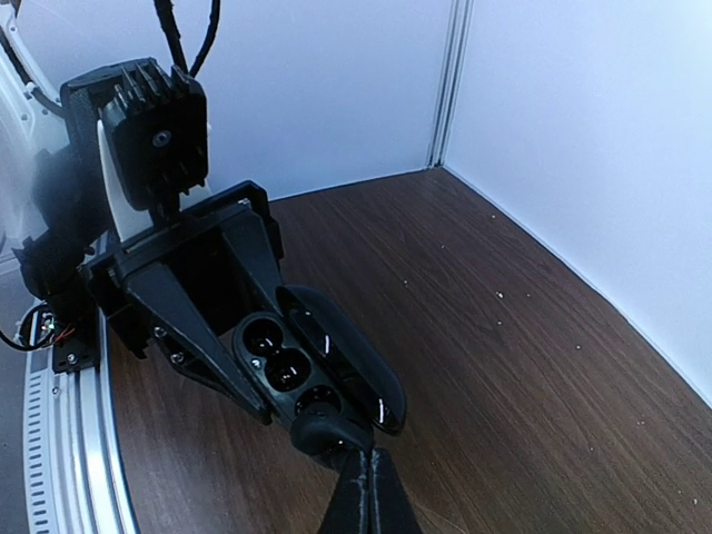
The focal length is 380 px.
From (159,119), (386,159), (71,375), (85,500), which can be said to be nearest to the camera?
(159,119)

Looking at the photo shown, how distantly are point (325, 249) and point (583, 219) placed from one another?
1.456ft

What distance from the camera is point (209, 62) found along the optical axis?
0.507 meters

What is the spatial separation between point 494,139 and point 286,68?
16.92 inches

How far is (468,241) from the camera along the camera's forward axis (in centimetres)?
61.9

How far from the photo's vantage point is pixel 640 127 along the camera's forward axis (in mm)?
436

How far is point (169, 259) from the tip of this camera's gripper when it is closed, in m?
0.119

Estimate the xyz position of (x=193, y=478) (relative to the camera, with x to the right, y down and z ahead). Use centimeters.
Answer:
(-16.3, 20.7, 30.0)

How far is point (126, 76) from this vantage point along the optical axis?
3.84 inches

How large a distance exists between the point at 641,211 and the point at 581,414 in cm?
32.7

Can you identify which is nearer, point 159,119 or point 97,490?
point 159,119

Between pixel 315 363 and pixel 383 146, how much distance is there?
0.730m

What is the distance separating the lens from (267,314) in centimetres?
13.4

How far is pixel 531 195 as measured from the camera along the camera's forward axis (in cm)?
66.8

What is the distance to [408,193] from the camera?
72.4cm

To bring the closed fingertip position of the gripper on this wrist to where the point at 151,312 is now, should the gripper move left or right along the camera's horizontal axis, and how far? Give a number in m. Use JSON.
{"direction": "left", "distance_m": 0.086}

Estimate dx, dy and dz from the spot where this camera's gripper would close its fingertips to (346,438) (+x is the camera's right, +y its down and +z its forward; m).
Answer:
(-0.006, -0.006, 0.005)

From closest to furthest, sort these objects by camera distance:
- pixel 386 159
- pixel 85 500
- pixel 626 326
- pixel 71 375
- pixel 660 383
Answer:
pixel 85 500 → pixel 71 375 → pixel 660 383 → pixel 626 326 → pixel 386 159

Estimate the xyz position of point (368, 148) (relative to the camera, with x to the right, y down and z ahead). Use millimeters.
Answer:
(16, -247, 779)

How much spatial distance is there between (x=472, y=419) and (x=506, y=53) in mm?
641

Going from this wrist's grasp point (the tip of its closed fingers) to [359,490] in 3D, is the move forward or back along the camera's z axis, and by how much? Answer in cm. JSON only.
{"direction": "back", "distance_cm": 2.2}

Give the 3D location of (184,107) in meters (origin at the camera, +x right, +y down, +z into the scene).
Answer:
(-0.058, -0.051, 0.106)

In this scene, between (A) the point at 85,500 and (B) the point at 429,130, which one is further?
(B) the point at 429,130

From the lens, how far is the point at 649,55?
38.1cm

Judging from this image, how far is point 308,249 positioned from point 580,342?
1.393ft

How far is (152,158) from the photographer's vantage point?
4.49 inches

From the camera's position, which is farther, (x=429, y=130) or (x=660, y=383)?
(x=429, y=130)
